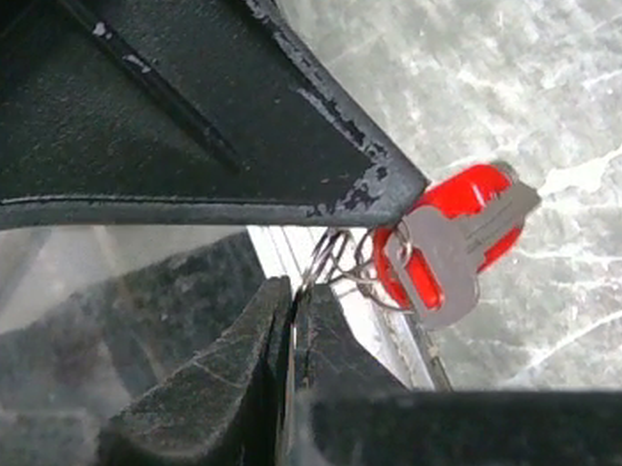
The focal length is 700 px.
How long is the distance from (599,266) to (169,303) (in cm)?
32.7

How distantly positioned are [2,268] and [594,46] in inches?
22.28

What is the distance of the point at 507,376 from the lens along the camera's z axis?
41.3cm

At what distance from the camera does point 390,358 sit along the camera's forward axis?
454 millimetres

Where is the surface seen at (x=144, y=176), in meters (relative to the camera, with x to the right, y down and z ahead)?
(-0.028, -0.010, 0.120)

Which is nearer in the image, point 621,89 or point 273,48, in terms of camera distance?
point 273,48

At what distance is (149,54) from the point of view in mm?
116

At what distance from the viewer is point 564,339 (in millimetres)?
394

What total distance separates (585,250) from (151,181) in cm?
32.2

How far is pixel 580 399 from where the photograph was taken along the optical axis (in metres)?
0.034

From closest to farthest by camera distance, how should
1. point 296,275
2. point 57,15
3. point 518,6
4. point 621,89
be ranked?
point 57,15, point 621,89, point 518,6, point 296,275

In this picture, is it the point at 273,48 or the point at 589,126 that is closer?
the point at 273,48

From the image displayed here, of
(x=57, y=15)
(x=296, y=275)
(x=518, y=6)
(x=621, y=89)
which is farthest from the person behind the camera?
(x=296, y=275)

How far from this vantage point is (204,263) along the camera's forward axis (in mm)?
538

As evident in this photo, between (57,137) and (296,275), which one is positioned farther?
(296,275)

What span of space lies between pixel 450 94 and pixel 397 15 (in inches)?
2.59

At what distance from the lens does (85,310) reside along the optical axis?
616 millimetres

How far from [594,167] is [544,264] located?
62 millimetres

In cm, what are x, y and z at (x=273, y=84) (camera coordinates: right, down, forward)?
(-0.7, -2.6, 12.2)

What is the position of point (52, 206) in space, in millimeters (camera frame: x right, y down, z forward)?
(-42, -4, 113)

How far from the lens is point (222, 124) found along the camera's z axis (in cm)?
12.1

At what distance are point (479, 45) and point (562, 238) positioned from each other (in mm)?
126

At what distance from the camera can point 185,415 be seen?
0.262ft
